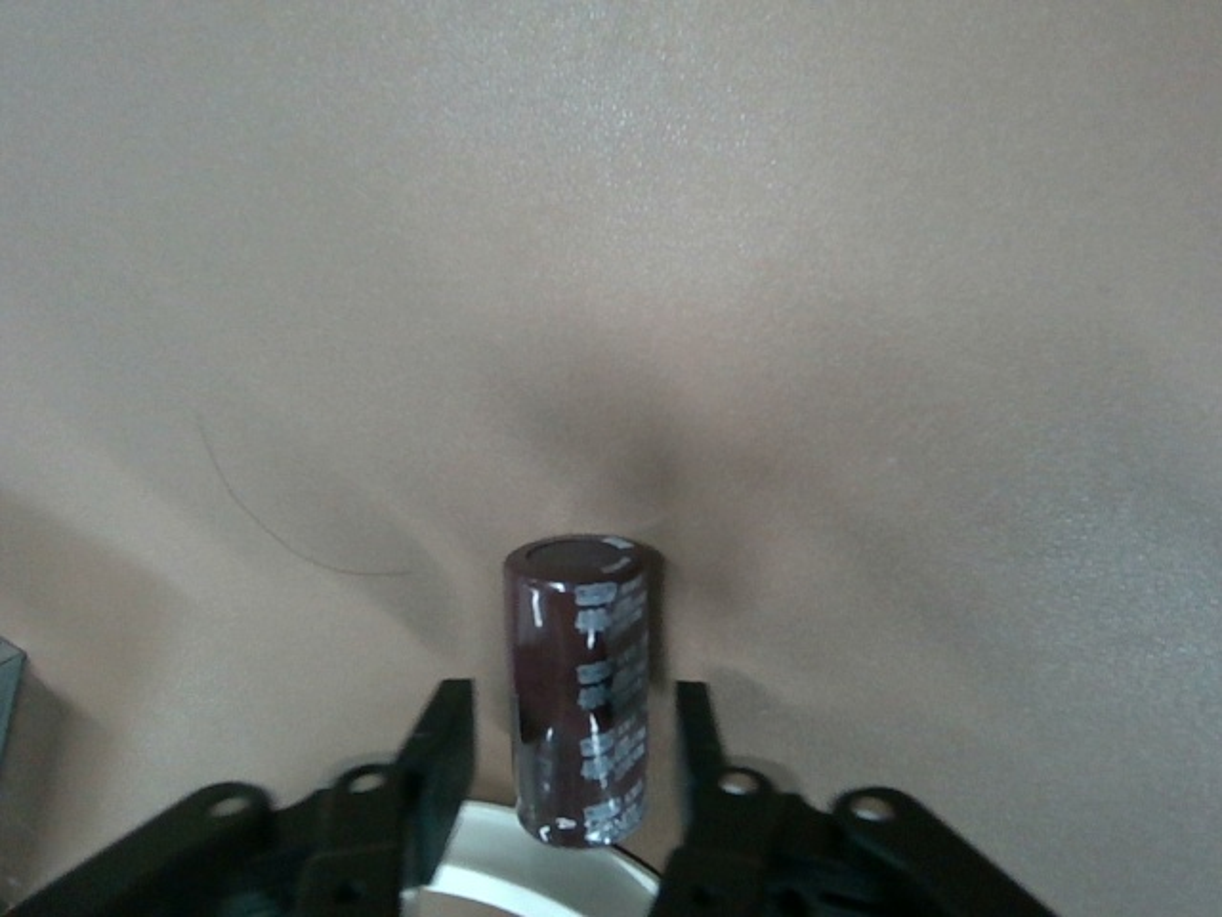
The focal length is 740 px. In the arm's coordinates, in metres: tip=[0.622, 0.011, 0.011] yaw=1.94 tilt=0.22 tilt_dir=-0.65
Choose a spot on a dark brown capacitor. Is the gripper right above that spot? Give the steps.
Dark brown capacitor: at (585, 669)
Going straight down, the gripper lands at: (570, 746)
Gap right in the image: about 0.007 m
Gap up in the image: about 0.025 m
Image right, in the arm's axes = (cos(yaw), sin(yaw)) = (cos(1.94), sin(1.94)) = (-0.361, 0.933)
Image up, in the arm's axes = (-sin(yaw), cos(yaw)) = (-0.933, -0.361)
Move = gap right * image right + gap up * image up = 0.007 * (-0.361, 0.933) + 0.025 * (-0.933, -0.361) = (-0.026, -0.002) m
Target = tip + move = (0.622, 0.011) + (-0.026, -0.002) = (0.596, 0.009) m
Length of the move = sqrt((-0.026)^2 + (-0.002)^2) = 0.026 m
Lined up (within 0.02 m)? 0.026 >= 0.02, so no
